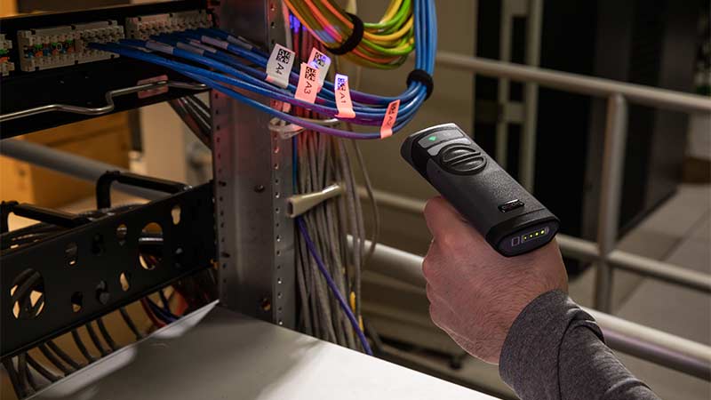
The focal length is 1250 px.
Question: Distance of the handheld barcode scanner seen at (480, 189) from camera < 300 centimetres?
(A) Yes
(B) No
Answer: A

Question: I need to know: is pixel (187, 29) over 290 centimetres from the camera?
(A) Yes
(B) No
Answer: B

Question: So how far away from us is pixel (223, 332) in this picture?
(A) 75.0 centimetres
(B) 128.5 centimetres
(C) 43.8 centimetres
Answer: B

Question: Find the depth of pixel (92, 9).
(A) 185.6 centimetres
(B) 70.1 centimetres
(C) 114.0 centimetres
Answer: C

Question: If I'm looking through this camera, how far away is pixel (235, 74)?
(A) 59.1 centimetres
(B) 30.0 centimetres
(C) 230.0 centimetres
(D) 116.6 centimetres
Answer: D

